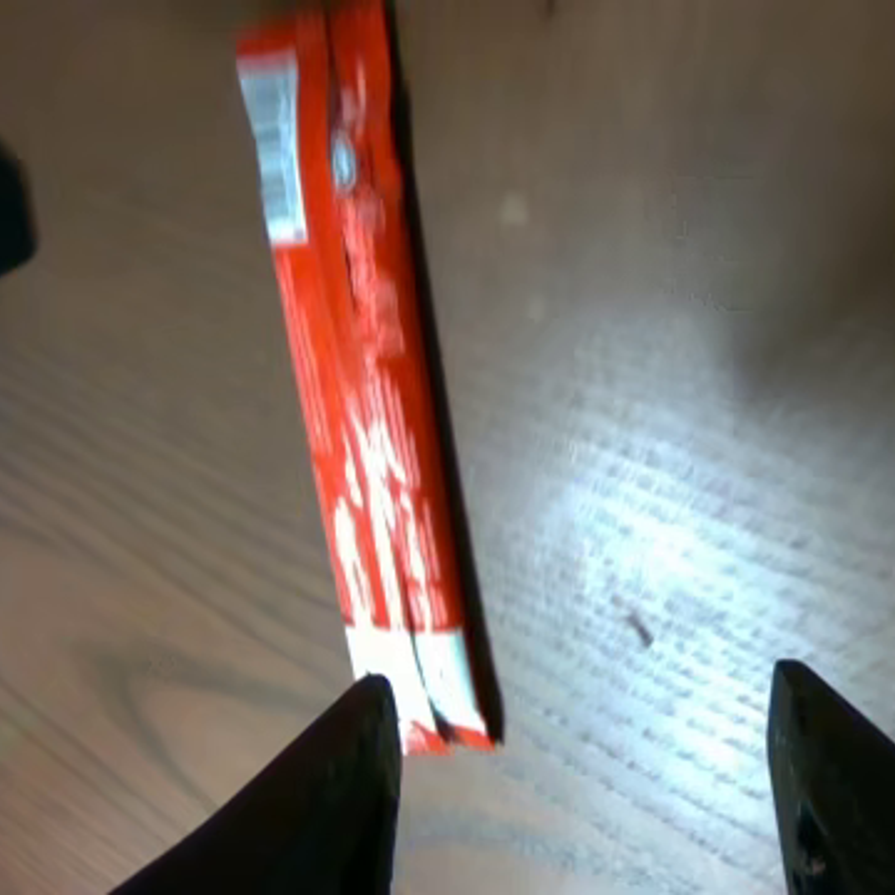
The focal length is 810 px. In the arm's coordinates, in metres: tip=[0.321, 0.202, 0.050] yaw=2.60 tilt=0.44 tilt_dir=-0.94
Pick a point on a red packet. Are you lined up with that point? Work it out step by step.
Red packet: at (316, 60)
Where the gripper would land: (699, 555)
Offset right in the image ≈ -0.073 m
Offset up in the image ≈ 0.088 m
Image right, in the arm's axes = (cos(yaw), sin(yaw)) = (cos(2.60), sin(2.60)) = (-0.857, 0.516)
Image up, in the arm's axes = (-sin(yaw), cos(yaw)) = (-0.516, -0.857)
Move = offset right × image right + offset up × image up = -0.073 × (-0.857, 0.516) + 0.088 × (-0.516, -0.857) = (0.017, -0.113) m
Target = tip + move = (0.321, 0.202) + (0.017, -0.113) = (0.338, 0.089) m
Length of the move = √(0.017² + (-0.113)²) = 0.114 m
Lined up (within 0.02 m)? 0.114 ≥ 0.02, so no
